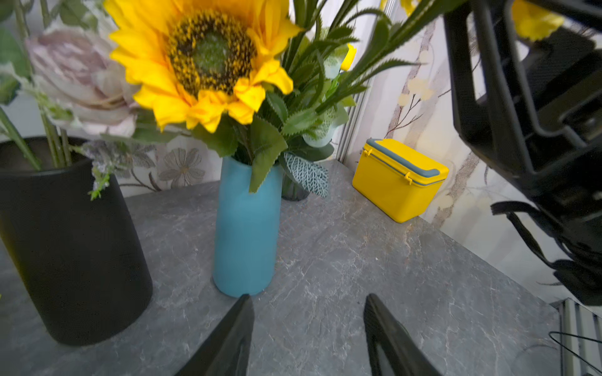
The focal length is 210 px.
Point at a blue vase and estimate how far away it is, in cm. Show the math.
Location: (247, 223)
Edge pixels: (216, 226), (278, 231)
Size in pixels = √((278 - 216)² + (231 - 226)²) = 62 px
True size ≈ 8.2 cm
Distance = focal length · true size / size in pixels = 210 · 8.2 / 62 = 27.8 cm
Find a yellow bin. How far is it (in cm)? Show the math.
Location: (398, 178)
Edge pixels: (380, 209), (411, 149)
Size in pixels = √((411 - 380)² + (209 - 149)²) = 68 px
True size ≈ 19.5 cm
Distance = focal length · true size / size in pixels = 210 · 19.5 / 68 = 60.2 cm
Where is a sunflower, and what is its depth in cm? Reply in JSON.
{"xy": [199, 51], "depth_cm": 11.7}
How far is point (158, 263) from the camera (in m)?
0.340
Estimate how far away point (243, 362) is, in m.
0.084
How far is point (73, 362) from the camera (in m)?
0.229
